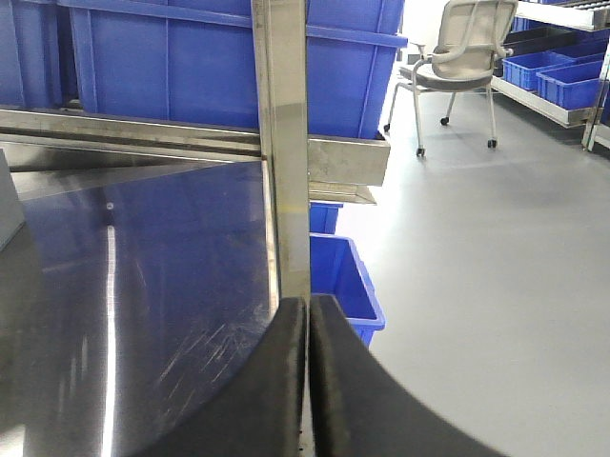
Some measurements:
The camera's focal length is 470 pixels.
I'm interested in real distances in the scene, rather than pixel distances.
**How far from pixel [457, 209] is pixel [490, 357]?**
3.1 feet

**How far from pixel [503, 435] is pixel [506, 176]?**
5.4 feet

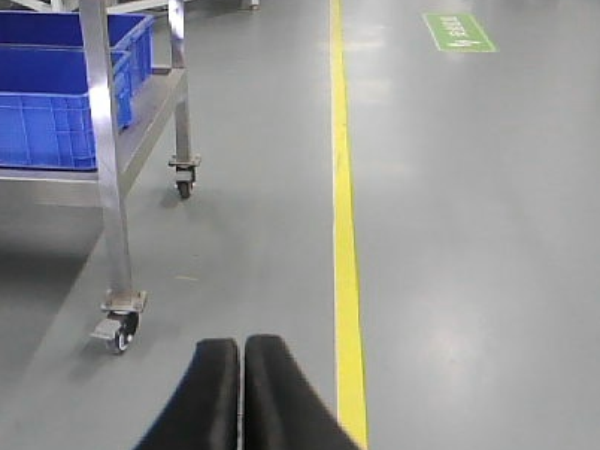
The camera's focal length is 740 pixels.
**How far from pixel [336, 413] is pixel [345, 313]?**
1.1 feet

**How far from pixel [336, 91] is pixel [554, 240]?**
4.2 feet

